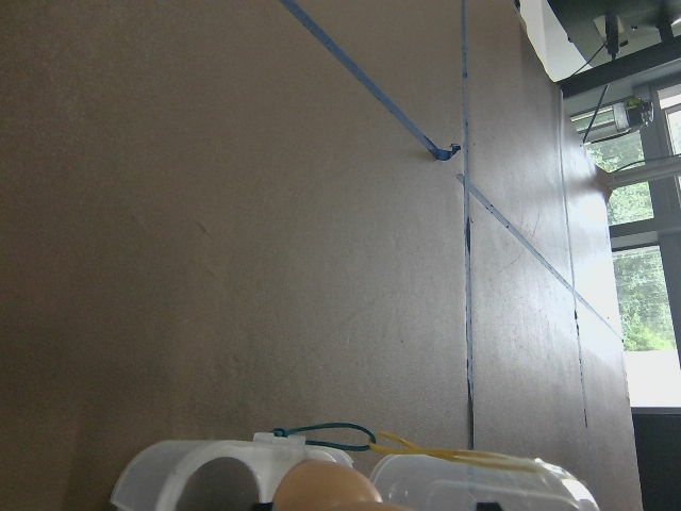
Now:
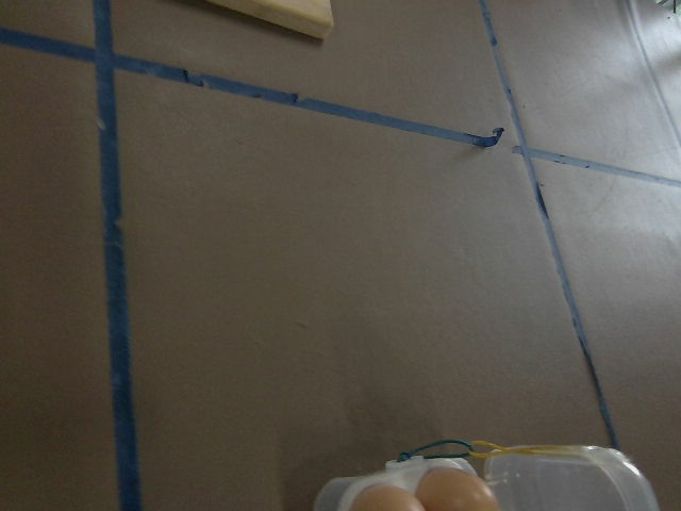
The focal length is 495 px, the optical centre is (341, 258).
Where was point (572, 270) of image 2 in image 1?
[477, 313]
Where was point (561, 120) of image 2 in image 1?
[497, 175]
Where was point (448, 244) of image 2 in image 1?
[383, 229]
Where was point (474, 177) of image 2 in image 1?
[421, 179]
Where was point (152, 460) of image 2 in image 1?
out of view
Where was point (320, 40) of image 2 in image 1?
out of view
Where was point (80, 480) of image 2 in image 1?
out of view
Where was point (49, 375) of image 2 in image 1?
out of view
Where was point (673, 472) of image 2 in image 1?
out of view
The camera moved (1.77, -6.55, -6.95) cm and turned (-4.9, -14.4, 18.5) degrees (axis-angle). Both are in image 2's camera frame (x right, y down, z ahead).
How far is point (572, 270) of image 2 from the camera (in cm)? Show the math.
Same point in image 1: (477, 313)
Lens distortion: small
With the camera's turn undone = (477, 313) rotated by (4.9, 14.4, -18.5) degrees = (626, 202)
Shift in y = 202 - 270 = -68 px
Pixels from centre = 202 - 258 = -56 px
Depth = (focal length * move down - pixels from centre * move ahead) / shift = (495 * (-6.55) - (-56) * (-6.95)) / (-68) = (-3242.25 - 389.2) / (-68) = -3631.45 / (-68) = 53.4 cm
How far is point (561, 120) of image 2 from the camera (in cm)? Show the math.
Same point in image 1: (497, 175)
Lens distortion: small
With the camera's turn undone = (497, 175) rotated by (4.9, 14.4, -18.5) degrees = (604, 45)
Shift in y = 45 - 120 = -75 px
Pixels from centre = 45 - 258 = -213 px
Depth = (focal length * move down - pixels from centre * move ahead) / shift = (495 * (-6.55) - (-213) * (-6.95)) / (-75) = (-3242.25 - 1480.35) / (-75) = -4722.6 / (-75) = 63.0 cm
